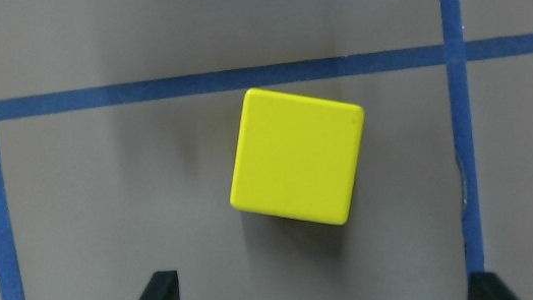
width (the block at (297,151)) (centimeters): 4.9
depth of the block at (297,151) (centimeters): 18.8
